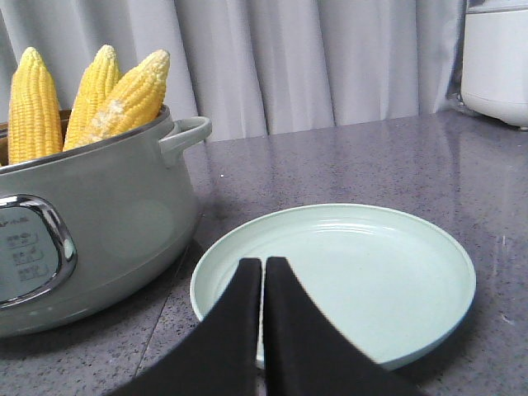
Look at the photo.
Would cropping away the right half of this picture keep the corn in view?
yes

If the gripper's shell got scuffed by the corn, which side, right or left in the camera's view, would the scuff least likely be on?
right

